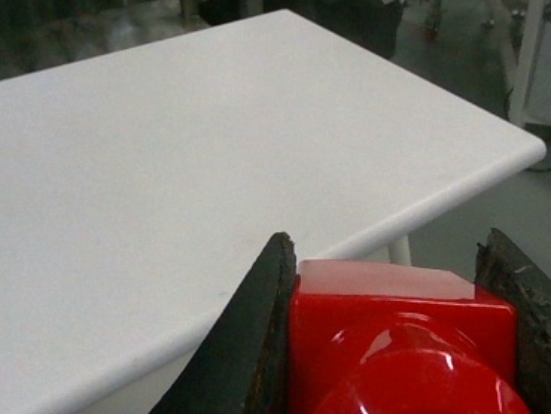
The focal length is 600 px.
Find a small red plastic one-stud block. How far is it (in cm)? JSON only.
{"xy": [405, 377], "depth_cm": 6.7}
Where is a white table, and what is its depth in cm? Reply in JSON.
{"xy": [112, 183], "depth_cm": 55.9}
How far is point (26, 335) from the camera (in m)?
0.408
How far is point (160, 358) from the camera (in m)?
0.400
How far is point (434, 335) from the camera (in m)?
0.073
